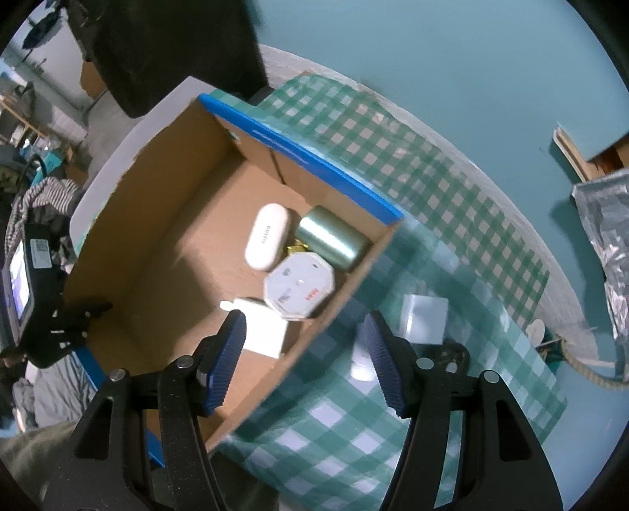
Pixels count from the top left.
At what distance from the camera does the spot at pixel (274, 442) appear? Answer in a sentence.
The z-distance from the camera to the spot at pixel (274, 442) is 228 mm.

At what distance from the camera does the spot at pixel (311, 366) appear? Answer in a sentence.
The z-distance from the camera to the spot at pixel (311, 366) is 243 mm.

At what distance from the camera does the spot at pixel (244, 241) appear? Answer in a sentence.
The z-distance from the camera to the spot at pixel (244, 241) is 271 mm.

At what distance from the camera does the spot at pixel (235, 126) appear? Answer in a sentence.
The z-distance from the camera to the spot at pixel (235, 126) is 202 mm.

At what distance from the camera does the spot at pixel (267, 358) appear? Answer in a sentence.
The z-distance from the camera to the spot at pixel (267, 358) is 250 mm.

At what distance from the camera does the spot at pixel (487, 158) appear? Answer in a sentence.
The z-distance from the camera to the spot at pixel (487, 158) is 486 mm.

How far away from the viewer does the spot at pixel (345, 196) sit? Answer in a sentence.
From where the picture was taken, the spot at pixel (345, 196) is about 183 mm away.

